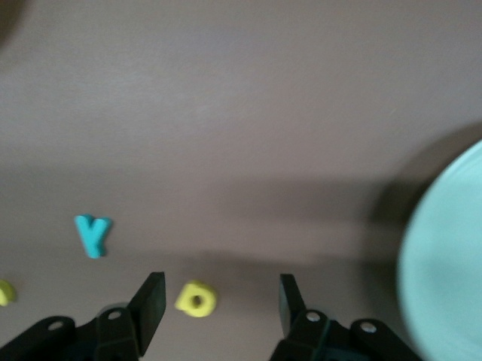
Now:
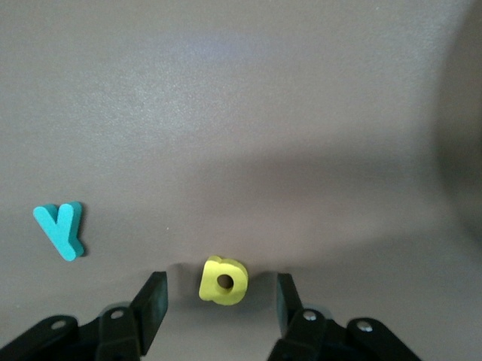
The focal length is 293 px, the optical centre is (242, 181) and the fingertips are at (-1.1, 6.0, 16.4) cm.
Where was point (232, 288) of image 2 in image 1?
[203, 306]
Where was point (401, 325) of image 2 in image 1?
out of view
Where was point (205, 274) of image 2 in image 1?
[185, 292]
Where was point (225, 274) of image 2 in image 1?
[199, 295]
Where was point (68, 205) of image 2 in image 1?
[102, 220]
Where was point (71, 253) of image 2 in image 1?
[94, 253]
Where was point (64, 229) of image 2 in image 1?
[95, 235]
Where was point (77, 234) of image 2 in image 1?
[103, 239]
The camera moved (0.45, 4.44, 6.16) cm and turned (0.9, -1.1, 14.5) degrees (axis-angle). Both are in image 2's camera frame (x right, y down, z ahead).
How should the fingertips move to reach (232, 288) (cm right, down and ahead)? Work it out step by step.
Same point in image 1: (203, 306)
Lens distortion: small
Without the rotation = (203, 306) rotated by (-0.9, 1.1, -14.5) degrees = (242, 316)
Shift in y = 316 - 288 = 28 px
Pixels from centre = 316 - 181 = 135 px
Depth = (focal length × move down - pixels from centre × move ahead) / shift = (293 × 4.44 - 135 × 6.16) / 28 = (1300.92 - 831.6) / 28 = 469.32 / 28 = 16.8 cm
Right of the camera = (x - centre x) × depth / focal length = (232 - 242) × 16.8 / 293 = -0.6 cm
Down from the camera = (y - centre y) × depth / focal length = (288 - 181) × 16.8 / 293 = 6.1 cm
From the fingertips = (right, down, depth) - fingertips = (-0.6, 6.1, 16.8) - (-1.1, 6.0, 16.4) = (0.5, 0.1, 0.4) cm
If I closed now, would that point be between the fingertips? yes
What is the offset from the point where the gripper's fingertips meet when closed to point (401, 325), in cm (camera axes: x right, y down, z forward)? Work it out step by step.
Same point in image 1: out of view, so can't triangulate
Estimated depth ≈ 16.1 cm
Right of the camera = (x - centre x) × depth / focal length = (401 - 242) × 16.1 / 293 = 8.7 cm
Down from the camera = (y - centre y) × depth / focal length = (325 - 181) × 16.1 / 293 = 7.9 cm
From the fingertips = (right, down, depth) - fingertips = (8.7, 7.9, 16.1) - (-1.1, 6.0, 16.4) = (9.8, 1.9, -0.3) cm
If I closed now, would that point be between the fingertips? no
